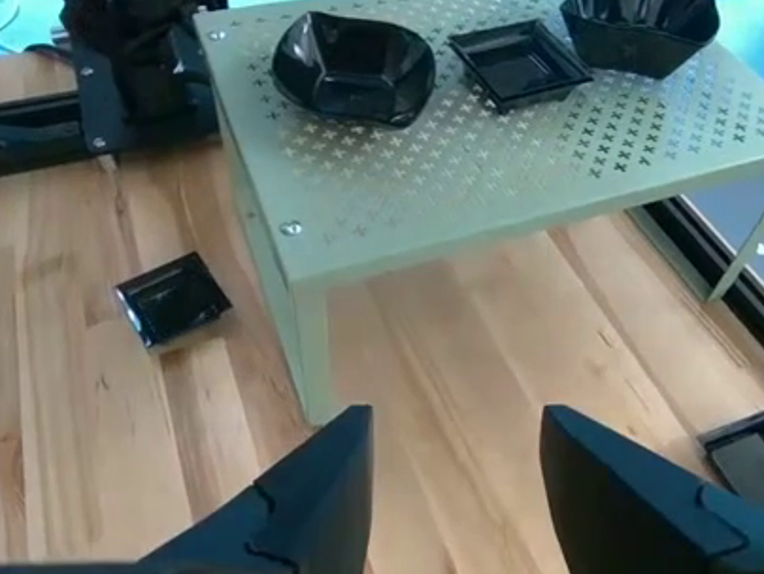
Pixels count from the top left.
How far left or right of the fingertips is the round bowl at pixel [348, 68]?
left by 0.043 m
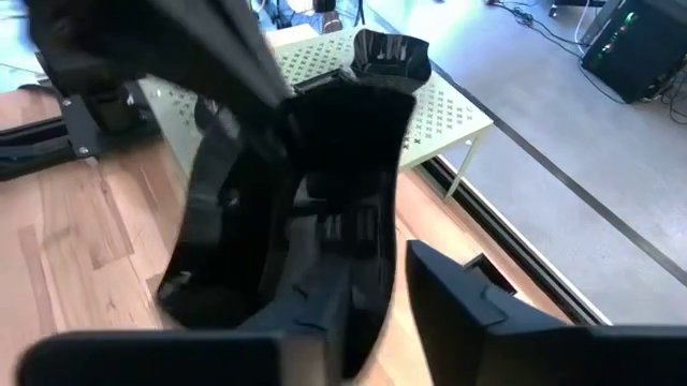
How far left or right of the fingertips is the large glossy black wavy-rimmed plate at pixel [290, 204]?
left by 0.033 m
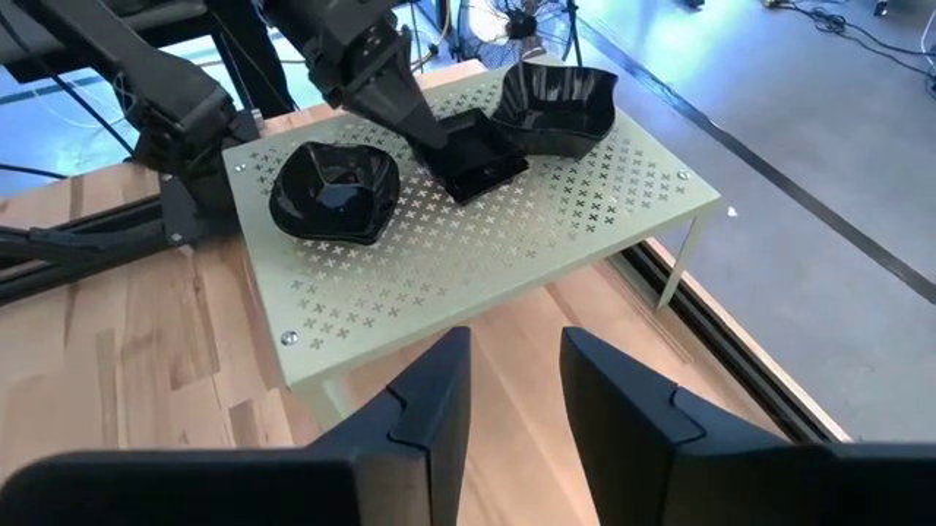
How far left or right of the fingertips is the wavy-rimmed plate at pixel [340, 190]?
left by 0.106 m
